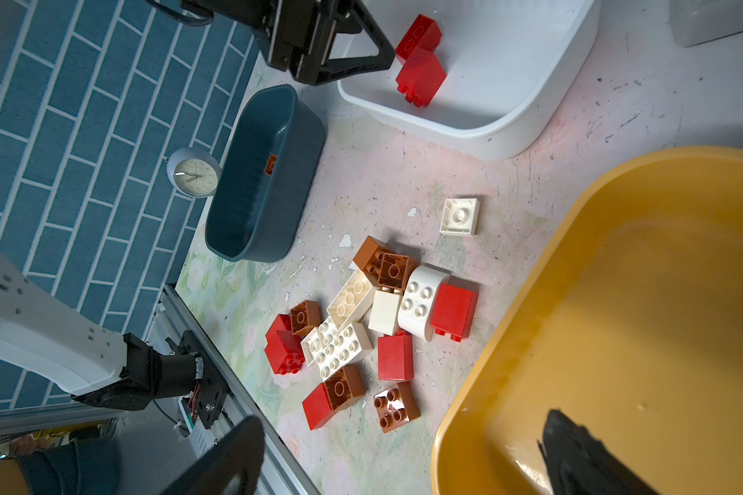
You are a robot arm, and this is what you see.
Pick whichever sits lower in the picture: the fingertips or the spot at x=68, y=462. The spot at x=68, y=462.
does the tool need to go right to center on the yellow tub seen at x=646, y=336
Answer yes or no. Yes.
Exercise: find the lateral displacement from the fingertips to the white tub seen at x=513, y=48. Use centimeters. 11.7cm right.
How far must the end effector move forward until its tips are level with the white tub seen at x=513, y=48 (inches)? 10.9in.
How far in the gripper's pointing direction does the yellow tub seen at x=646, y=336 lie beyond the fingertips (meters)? 0.082m.
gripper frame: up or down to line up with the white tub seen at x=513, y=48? Up.
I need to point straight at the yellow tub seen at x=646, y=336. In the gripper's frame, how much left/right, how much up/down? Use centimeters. 16.2cm right, 3.4cm down.
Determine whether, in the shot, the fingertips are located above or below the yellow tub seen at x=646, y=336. Below.
